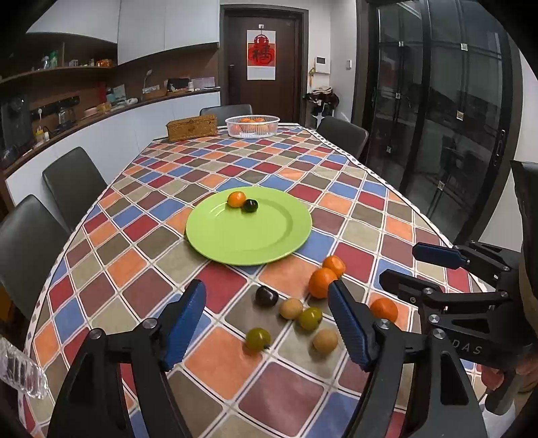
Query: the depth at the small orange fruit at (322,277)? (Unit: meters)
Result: 0.24 meters
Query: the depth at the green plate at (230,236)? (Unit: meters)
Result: 0.34 meters
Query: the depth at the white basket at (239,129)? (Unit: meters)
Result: 0.84 meters
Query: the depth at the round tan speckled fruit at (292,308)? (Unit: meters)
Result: 0.22 meters
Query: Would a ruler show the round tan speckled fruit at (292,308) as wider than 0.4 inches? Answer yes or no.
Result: Yes
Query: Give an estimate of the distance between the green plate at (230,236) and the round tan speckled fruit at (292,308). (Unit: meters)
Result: 0.17 meters
